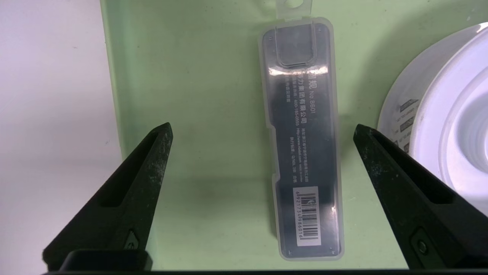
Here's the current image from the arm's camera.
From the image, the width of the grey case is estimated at 3.2 centimetres.
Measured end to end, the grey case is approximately 12.4 centimetres.
